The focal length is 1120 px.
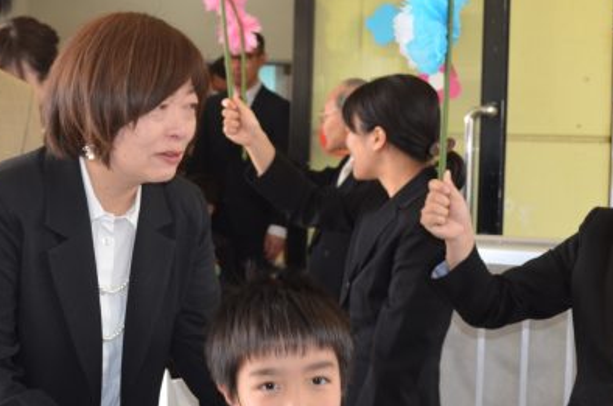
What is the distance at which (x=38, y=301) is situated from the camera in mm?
1633

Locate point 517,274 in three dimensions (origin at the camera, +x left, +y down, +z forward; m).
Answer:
(-0.41, 0.14, 2.24)

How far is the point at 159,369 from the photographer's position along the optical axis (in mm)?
1790

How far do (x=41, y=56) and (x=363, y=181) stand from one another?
1.03m

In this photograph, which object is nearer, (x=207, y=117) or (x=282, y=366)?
(x=282, y=366)

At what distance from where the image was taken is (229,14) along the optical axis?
4594mm

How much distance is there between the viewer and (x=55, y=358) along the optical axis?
64.9 inches

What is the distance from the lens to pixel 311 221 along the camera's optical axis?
3.28m

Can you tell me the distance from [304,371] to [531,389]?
54.1 inches

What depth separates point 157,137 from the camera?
1.69m

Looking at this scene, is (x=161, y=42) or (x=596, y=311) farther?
(x=596, y=311)

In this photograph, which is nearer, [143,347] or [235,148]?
[143,347]

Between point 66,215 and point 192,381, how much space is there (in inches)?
15.5

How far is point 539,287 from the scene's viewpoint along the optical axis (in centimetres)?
223

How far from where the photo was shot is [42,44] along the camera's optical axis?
332cm

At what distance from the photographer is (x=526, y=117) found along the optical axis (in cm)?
582

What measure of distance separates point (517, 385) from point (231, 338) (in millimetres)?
1391

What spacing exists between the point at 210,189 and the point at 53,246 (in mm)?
3453

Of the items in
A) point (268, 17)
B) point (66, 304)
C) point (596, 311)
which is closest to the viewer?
point (66, 304)

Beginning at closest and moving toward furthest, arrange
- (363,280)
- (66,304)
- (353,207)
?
(66,304)
(363,280)
(353,207)

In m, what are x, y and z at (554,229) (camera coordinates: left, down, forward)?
(-1.26, 0.13, 5.84)

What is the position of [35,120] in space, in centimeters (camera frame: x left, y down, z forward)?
(59, -18, 241)

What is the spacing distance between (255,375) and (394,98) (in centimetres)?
128
